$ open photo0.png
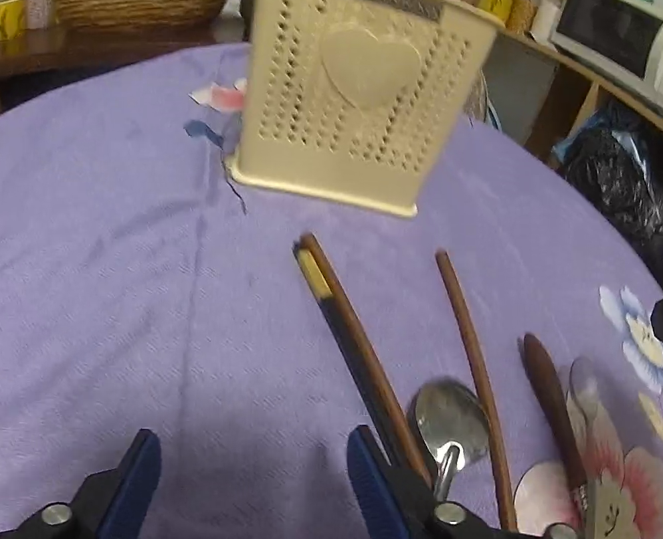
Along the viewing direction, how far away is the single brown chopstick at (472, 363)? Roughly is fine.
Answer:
197 millimeters
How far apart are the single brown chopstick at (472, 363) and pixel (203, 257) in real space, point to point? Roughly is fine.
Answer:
147 millimeters
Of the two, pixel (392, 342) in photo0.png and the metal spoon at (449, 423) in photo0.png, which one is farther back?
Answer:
Pixel (392, 342) in photo0.png
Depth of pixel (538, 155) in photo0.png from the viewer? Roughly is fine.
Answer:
1111 millimeters
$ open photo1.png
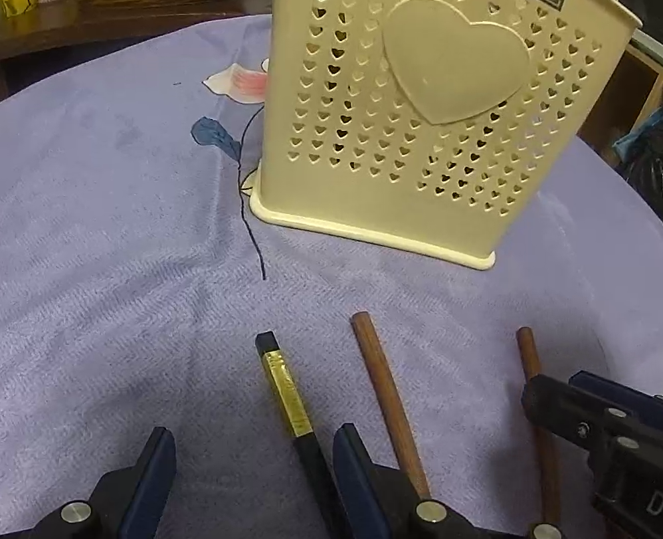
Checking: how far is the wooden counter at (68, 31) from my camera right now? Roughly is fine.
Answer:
460 millimeters
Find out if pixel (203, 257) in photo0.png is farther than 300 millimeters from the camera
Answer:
No
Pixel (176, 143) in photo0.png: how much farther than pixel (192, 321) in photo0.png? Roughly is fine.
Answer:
112 millimeters
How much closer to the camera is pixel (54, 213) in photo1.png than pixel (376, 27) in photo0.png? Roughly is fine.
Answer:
31 millimeters
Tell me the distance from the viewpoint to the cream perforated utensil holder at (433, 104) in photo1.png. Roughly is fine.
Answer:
145 millimeters
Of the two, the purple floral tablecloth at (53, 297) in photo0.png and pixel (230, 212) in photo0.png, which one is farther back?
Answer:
Pixel (230, 212) in photo0.png
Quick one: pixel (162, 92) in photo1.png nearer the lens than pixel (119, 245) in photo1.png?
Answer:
No
